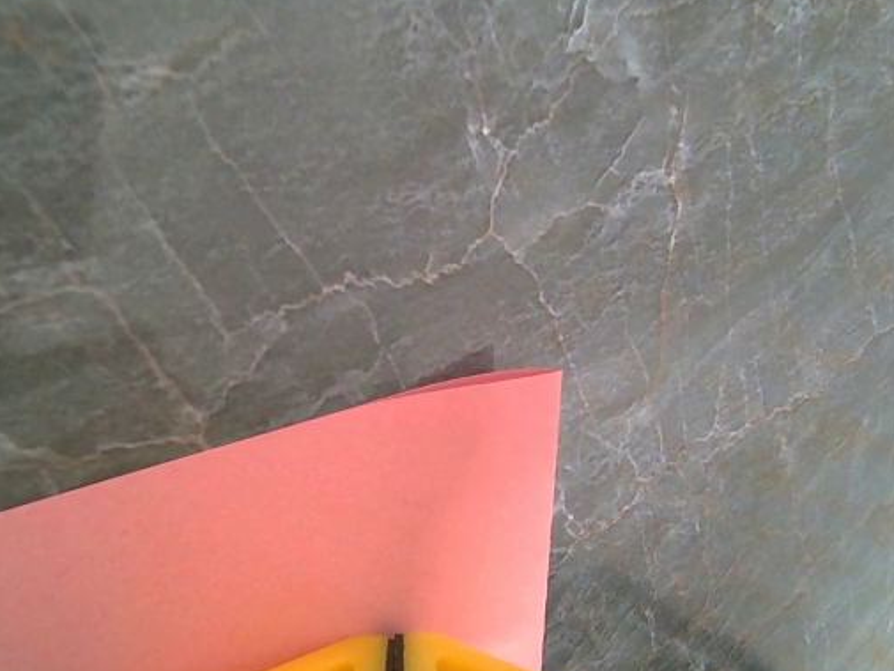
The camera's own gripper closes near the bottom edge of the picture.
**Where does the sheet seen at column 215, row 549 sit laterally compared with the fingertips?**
Left: 1.8 centimeters

